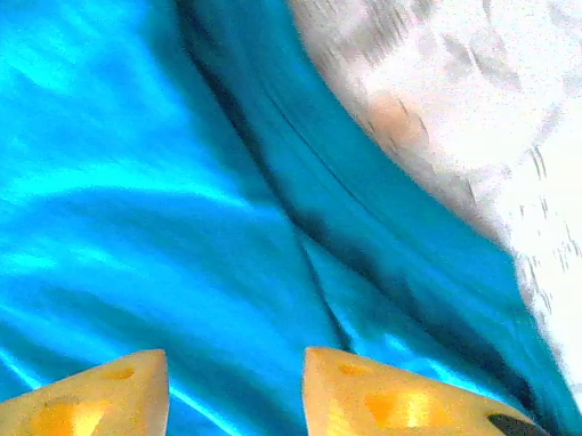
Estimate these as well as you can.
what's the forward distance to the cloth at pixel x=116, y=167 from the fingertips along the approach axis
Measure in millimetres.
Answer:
67 millimetres
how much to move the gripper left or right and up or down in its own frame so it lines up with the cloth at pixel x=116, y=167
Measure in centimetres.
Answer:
Left by 3.8 centimetres / up by 2.0 centimetres
